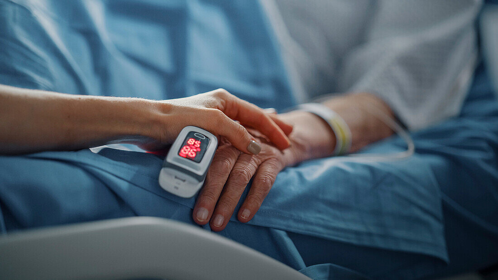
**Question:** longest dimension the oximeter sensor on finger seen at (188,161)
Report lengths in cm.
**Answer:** around 5.3 cm

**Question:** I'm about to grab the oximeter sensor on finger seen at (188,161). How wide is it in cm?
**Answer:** I'd put it at 3.2 cm.

